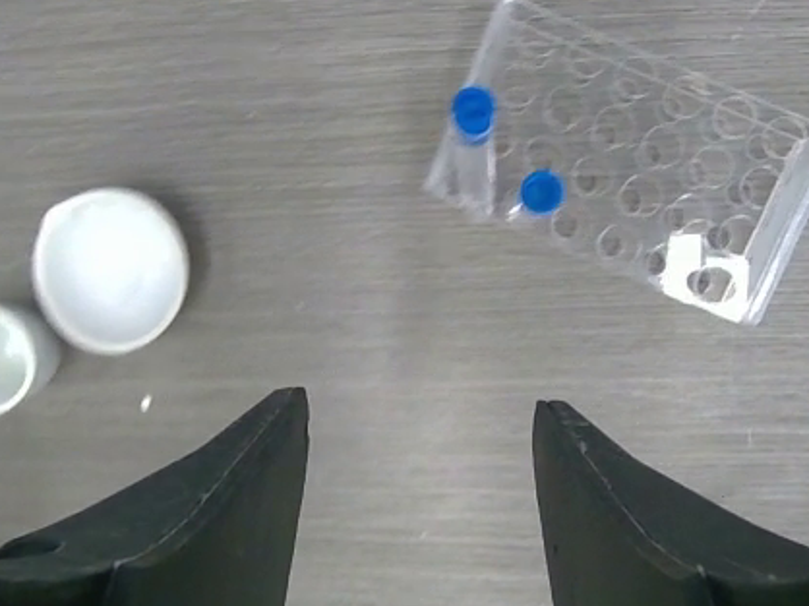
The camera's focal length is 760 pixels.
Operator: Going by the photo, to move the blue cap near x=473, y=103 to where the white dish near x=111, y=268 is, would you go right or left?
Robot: Left
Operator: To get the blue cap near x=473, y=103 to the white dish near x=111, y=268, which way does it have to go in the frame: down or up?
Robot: Down
